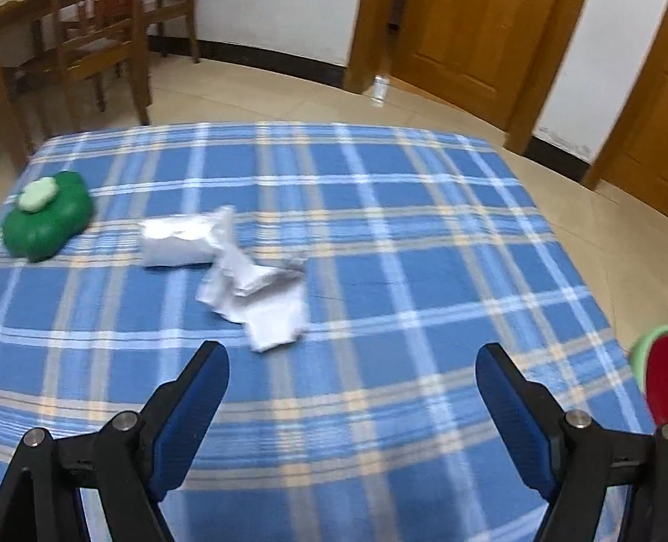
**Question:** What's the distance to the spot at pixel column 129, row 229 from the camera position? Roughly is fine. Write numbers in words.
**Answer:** Twenty-five centimetres

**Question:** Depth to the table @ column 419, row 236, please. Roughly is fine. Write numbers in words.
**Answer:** Twenty-eight centimetres

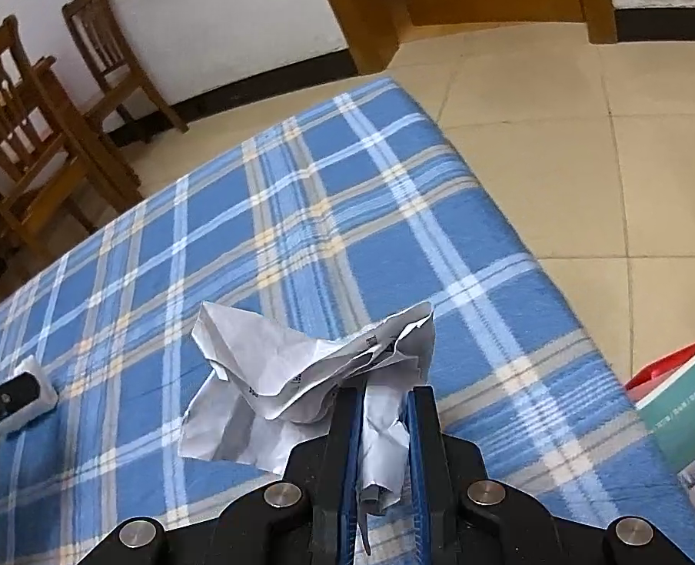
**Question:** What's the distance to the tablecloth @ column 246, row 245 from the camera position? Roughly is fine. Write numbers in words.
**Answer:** Twenty-eight centimetres

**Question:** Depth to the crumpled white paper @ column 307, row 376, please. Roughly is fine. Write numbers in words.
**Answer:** Twelve centimetres

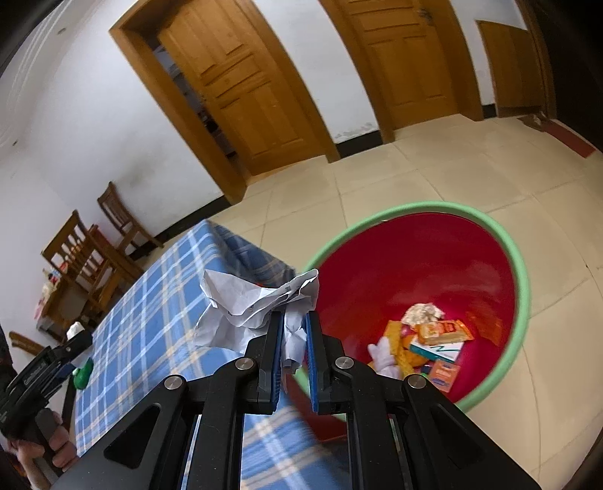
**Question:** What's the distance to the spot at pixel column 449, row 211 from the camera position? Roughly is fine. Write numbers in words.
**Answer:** Twenty-one centimetres

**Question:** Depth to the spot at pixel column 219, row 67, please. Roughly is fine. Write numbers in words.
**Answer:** One hundred thirty-one centimetres

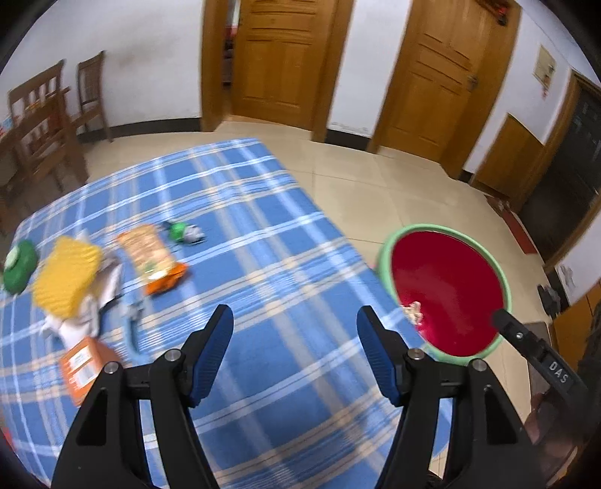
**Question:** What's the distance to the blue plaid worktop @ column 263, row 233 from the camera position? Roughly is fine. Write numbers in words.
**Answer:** Twenty-six centimetres

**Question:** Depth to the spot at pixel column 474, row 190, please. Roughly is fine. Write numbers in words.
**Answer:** One hundred seventy-one centimetres

